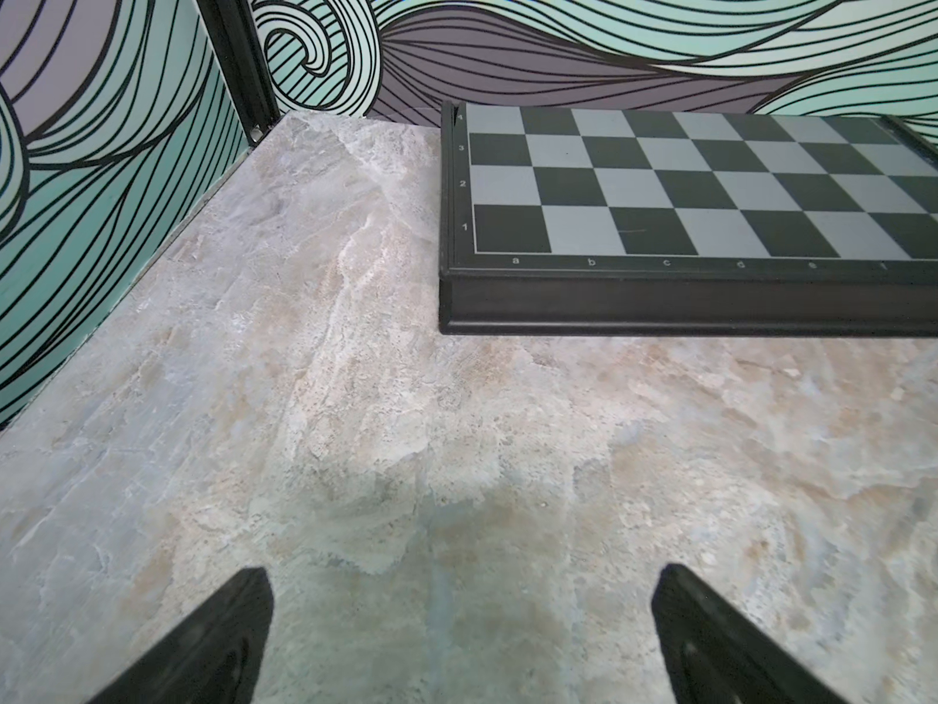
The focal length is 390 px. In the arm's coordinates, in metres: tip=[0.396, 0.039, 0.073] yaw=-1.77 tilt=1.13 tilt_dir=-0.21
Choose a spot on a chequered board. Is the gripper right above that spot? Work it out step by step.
Chequered board: at (585, 182)
Spot straight below the gripper: (457, 620)
Gap right in the picture ≈ 0.081 m
Gap up in the picture ≈ 0.214 m
Picture right, in the arm's axes = (cos(yaw), sin(yaw)) = (cos(-1.77), sin(-1.77)) = (-0.198, -0.980)
Picture up, in the arm's axes = (-sin(yaw), cos(yaw)) = (0.980, -0.198)
Move = gap right × picture right + gap up × picture up = 0.081 × (-0.198, -0.980) + 0.214 × (0.980, -0.198) = (0.194, -0.122) m
New position = tip + move = (0.396, 0.039) + (0.194, -0.122) = (0.590, -0.083) m
Length of the move = √(0.194² + (-0.122)²) = 0.229 m
Lined up (within 0.02 m)? 0.229 ≥ 0.02, so no
